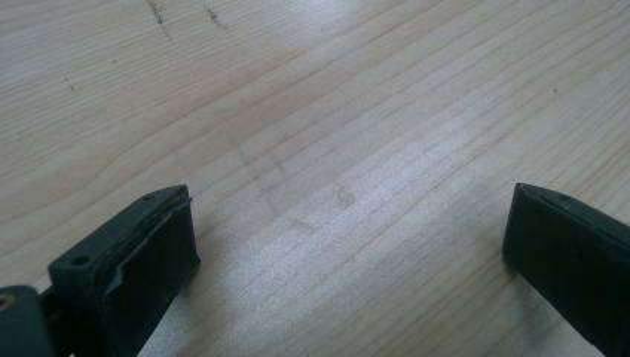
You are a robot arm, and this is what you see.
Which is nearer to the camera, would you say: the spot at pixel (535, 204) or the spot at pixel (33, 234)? The spot at pixel (535, 204).
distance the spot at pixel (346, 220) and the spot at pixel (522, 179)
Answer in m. About 0.063 m.
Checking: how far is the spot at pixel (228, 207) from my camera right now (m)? About 0.107 m.
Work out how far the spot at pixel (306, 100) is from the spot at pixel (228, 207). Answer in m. About 0.050 m.
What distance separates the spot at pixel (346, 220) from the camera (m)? About 0.105 m.
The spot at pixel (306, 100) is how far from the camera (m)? About 0.124 m.
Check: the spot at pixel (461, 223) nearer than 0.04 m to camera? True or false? False.
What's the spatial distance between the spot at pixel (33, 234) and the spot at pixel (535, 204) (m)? About 0.148 m.
